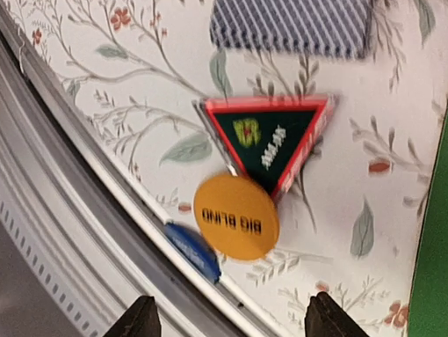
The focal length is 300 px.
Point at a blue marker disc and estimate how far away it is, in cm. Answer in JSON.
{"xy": [187, 240], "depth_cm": 16.2}
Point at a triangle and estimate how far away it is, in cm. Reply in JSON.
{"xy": [265, 135], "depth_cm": 13.9}
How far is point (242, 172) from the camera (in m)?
0.146
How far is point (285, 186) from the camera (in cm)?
14.0
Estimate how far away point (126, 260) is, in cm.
18.7
